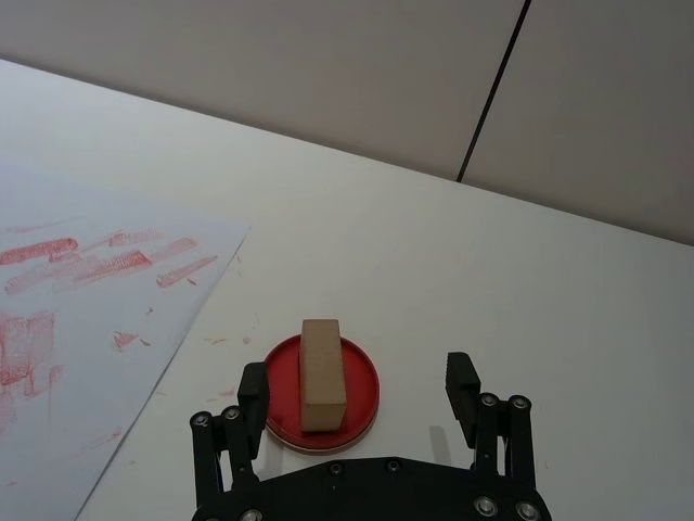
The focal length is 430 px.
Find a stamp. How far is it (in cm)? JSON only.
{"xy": [322, 373], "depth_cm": 19.4}
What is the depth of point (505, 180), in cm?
39.0
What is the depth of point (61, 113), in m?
0.369
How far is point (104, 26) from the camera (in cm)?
38.3
